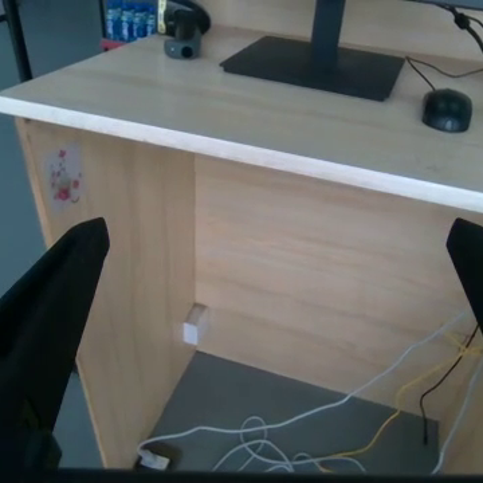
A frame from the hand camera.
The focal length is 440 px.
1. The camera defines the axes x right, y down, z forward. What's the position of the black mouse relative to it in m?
(0.219, -0.153, 0.473)
